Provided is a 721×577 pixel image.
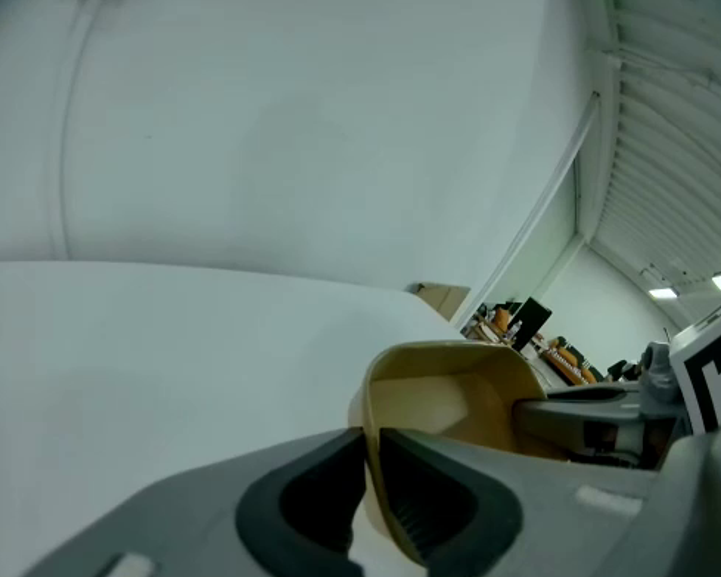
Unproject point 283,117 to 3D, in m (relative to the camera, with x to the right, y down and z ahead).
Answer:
(-0.143, -0.325, 0.362)

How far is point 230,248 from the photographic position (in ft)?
1.485

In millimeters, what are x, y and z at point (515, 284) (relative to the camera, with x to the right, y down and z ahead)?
(1842, -92, 2341)

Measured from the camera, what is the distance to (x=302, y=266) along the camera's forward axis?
585mm

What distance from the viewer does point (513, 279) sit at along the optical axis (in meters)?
2.205

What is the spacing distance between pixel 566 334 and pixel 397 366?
16.497 ft

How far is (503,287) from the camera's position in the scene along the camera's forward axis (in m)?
2.143

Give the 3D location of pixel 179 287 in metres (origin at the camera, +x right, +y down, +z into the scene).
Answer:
(-0.287, -0.009, 0.300)

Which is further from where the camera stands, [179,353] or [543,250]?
[543,250]

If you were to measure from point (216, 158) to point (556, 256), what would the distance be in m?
4.194

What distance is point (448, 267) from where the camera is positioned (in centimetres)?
99.8

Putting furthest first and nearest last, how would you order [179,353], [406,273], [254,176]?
1. [406,273]
2. [254,176]
3. [179,353]

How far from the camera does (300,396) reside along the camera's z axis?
23.3 centimetres

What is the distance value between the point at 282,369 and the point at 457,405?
20.4cm

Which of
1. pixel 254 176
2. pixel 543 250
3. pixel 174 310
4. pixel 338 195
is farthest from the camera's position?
pixel 543 250

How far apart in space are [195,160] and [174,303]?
0.839ft

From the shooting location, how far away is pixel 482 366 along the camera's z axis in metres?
0.164

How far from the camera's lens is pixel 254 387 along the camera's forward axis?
218 millimetres

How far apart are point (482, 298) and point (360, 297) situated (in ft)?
4.120

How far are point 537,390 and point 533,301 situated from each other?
3078 millimetres

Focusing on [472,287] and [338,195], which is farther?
[472,287]

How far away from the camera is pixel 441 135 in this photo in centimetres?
55.4

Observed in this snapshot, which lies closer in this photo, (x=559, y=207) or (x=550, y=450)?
(x=550, y=450)
